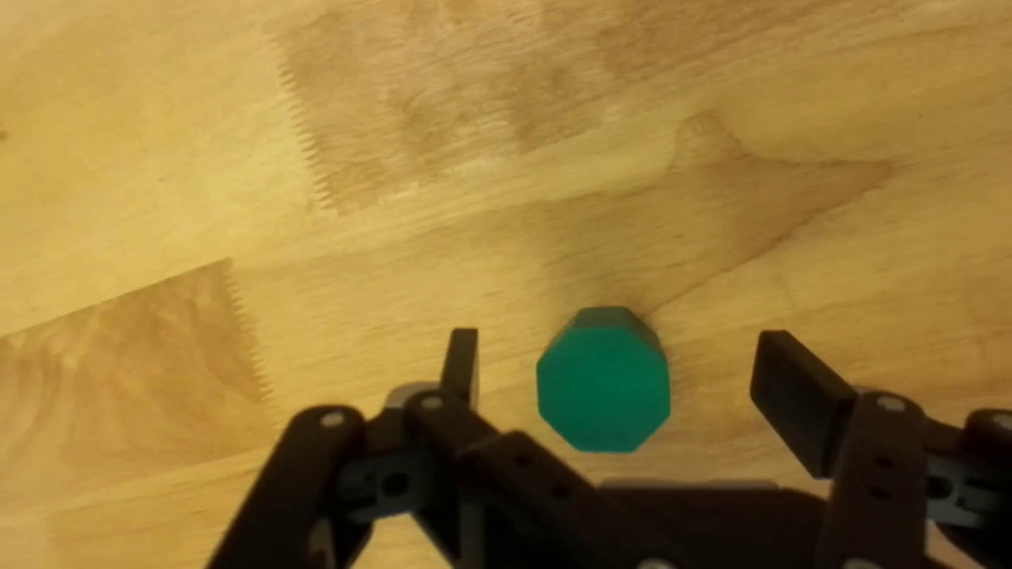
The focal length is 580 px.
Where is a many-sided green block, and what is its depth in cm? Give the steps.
Position in the image: (602, 364)
Endpoints: (557, 334), (654, 430)
Apparent span = sqrt((654 - 557)^2 + (430 - 334)^2) = 136 px
Actual span ≈ 3.8 cm
Distance from the camera = focal length * actual span / apparent span = 580 * 3.8 / 136 = 16.2 cm
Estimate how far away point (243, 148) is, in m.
0.222
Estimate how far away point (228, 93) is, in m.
0.221
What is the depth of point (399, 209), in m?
0.212
